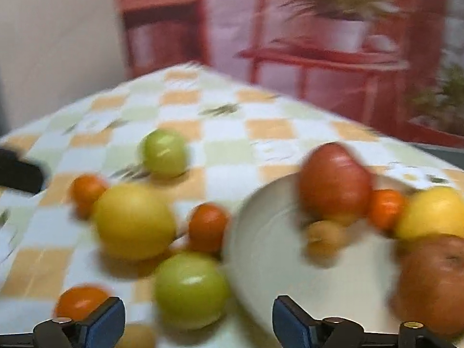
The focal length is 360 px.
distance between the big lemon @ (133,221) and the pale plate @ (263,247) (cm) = 10
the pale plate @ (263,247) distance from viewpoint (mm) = 262
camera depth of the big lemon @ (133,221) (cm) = 24
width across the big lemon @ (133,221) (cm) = 6
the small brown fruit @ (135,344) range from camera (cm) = 19
